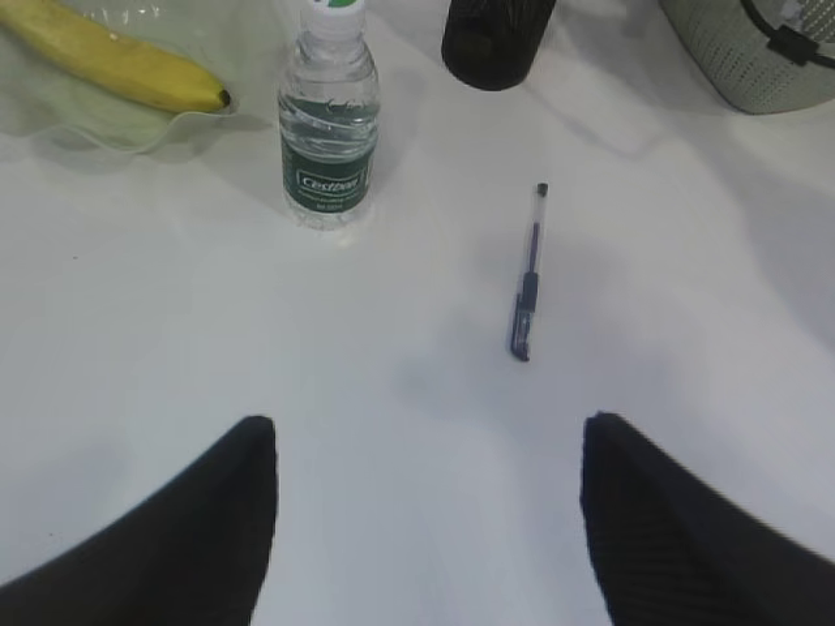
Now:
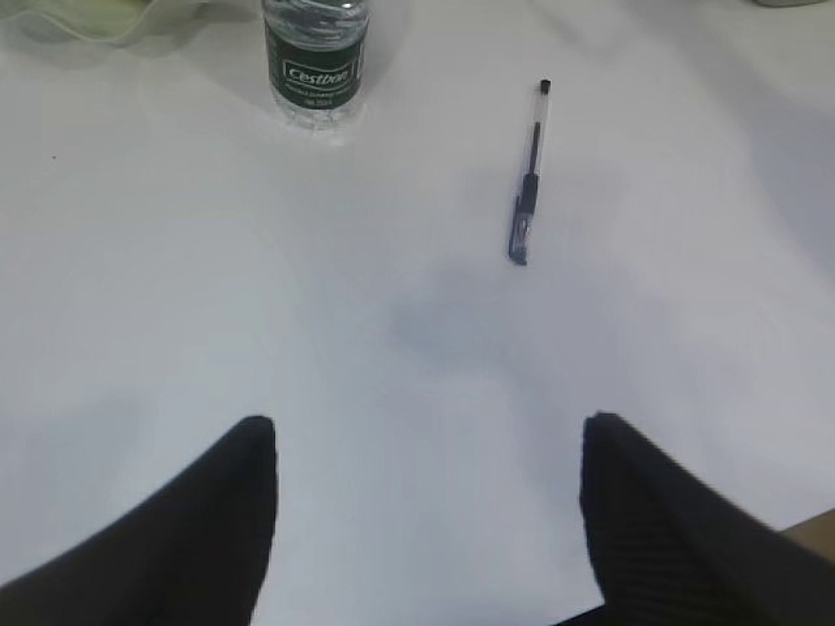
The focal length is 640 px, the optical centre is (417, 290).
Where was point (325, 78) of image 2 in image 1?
[336, 186]
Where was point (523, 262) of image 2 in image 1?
[526, 358]
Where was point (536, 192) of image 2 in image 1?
[537, 290]
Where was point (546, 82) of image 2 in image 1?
[543, 185]
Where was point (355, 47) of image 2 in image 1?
[364, 159]
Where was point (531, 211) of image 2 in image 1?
[532, 309]
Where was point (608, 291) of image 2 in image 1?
[610, 387]
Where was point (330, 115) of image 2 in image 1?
[340, 217]
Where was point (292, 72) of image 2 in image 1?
[305, 180]
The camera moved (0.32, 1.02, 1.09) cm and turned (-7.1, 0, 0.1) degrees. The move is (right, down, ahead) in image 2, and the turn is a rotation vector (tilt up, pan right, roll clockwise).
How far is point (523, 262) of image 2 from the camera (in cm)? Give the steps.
In image 1: (526, 358)
Lens distortion: small
Without the rotation = (526, 358) rotated by (7.1, 0, -0.1) degrees = (525, 278)
Disparity in y = 278 − 262 = 16 px
Pixels from centre = 278 − 290 = -12 px
Depth = (focal length × move down − pixels from centre × move ahead) / disparity = (640 × 1.02 − (-12) × 1.09) / 16 = (652.8 − (-13.08)) / 16 = 665.88 / 16 = 41.6 cm
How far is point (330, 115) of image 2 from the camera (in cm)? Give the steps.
In image 1: (340, 217)
Lens distortion: small
Without the rotation = (340, 217) rotated by (7.1, 0, -0.1) degrees = (338, 135)
Disparity in y = 135 − 115 = 20 px
Pixels from centre = 135 − 290 = -155 px
Depth = (focal length × move down − pixels from centre × move ahead) / disparity = (640 × 1.02 − (-155) × 1.09) / 20 = (652.8 − (-168.95)) / 20 = 821.75 / 20 = 41.1 cm
